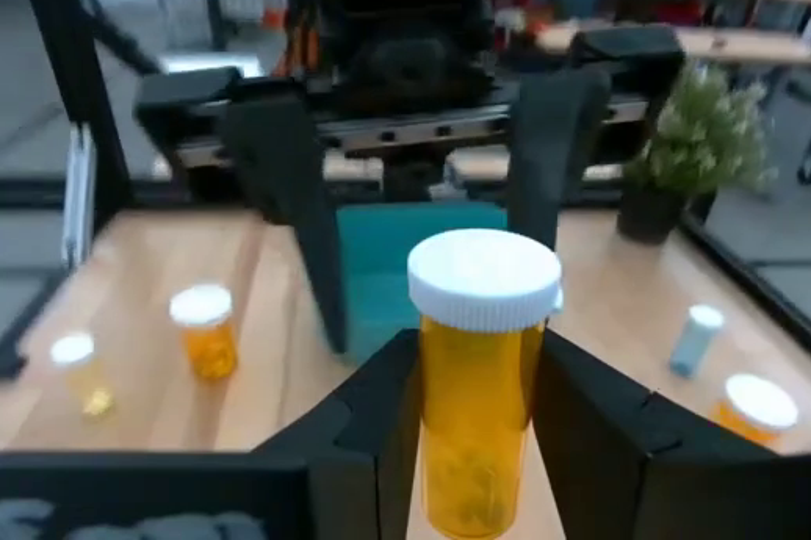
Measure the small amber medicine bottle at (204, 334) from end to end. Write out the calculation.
True span ≈ 7.8 cm
Edge pixels: (198, 285), (210, 380)
Apparent span = √((210 − 198)² + (380 − 285)²) = 96 px
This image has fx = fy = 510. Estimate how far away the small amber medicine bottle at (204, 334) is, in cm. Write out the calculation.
Distance from the camera = focal length × true span / apparent span = 510 × 7.8 / 96 = 41.4 cm
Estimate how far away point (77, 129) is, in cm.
55.7
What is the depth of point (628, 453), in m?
0.062
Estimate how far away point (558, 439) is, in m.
0.085
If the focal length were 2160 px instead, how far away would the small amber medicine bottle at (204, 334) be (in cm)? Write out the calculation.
Distance from the camera = focal length × true span / apparent span = 2160 × 7.8 / 96 = 175.5 cm
